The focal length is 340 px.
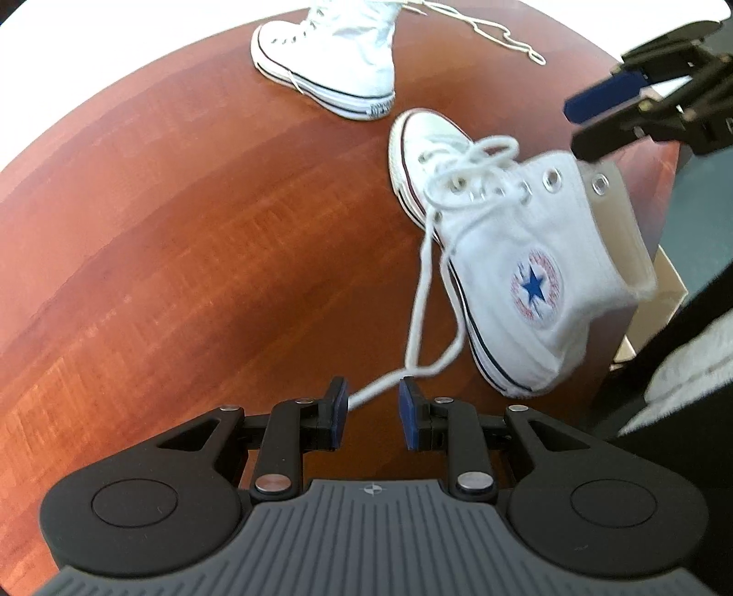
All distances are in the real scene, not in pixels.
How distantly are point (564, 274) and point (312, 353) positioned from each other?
15.2 centimetres

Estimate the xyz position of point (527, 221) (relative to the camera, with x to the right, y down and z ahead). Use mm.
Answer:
(74, -39, 152)

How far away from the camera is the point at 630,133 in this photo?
0.375 ft

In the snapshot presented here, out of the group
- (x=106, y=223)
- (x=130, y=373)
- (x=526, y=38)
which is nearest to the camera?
(x=130, y=373)

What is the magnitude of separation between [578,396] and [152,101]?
55.1 centimetres

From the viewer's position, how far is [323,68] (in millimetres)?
280

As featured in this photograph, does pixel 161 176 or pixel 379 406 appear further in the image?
pixel 161 176

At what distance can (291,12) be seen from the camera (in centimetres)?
45.1

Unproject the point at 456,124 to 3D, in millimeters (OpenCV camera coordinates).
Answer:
(89, -195, 333)

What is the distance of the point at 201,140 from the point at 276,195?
0.390 feet

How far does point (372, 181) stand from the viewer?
0.914 feet

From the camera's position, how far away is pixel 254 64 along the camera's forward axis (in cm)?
33.5

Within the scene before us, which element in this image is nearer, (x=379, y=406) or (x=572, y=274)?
(x=572, y=274)

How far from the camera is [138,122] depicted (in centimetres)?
28.9

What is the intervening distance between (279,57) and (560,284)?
0.373 metres

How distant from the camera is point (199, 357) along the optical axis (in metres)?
0.201

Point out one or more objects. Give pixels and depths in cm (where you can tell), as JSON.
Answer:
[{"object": "loose lace", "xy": [495, 32]}, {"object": "wooden table", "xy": [183, 229], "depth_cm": 23.8}, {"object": "white high-top sneaker", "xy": [526, 256], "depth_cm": 15.5}]

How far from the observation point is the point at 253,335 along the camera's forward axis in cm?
21.2
